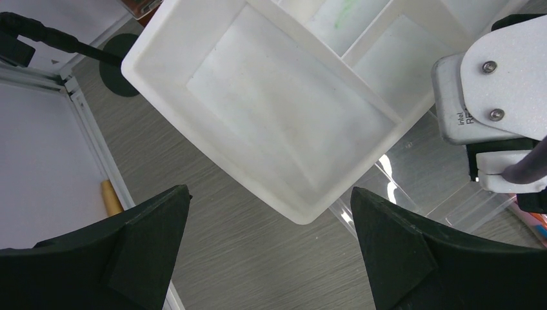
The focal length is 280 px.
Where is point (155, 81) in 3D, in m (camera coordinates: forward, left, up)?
(0.194, 0.082, 0.052)

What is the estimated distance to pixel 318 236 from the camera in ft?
1.385

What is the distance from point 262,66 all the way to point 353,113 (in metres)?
0.082

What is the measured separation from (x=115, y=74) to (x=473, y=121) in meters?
0.535

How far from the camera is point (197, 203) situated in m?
0.472

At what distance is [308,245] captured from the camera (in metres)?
0.426

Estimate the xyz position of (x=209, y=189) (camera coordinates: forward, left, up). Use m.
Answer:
(0.466, 0.107, -0.057)

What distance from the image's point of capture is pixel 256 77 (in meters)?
0.227

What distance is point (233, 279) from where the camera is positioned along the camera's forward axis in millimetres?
459

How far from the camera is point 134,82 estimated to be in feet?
0.607

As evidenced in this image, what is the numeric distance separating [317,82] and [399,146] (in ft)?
0.756

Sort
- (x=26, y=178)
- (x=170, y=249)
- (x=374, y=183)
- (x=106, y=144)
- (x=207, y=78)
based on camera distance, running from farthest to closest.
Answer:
(x=106, y=144) → (x=26, y=178) → (x=374, y=183) → (x=207, y=78) → (x=170, y=249)

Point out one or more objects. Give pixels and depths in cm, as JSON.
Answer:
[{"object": "white tray", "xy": [284, 116], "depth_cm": 22.3}]

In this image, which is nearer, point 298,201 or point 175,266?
point 298,201

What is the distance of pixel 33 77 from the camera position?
20.58 inches

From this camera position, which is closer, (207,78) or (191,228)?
(207,78)

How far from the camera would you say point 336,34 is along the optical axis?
21.5cm

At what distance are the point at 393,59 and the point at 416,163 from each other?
0.752 feet
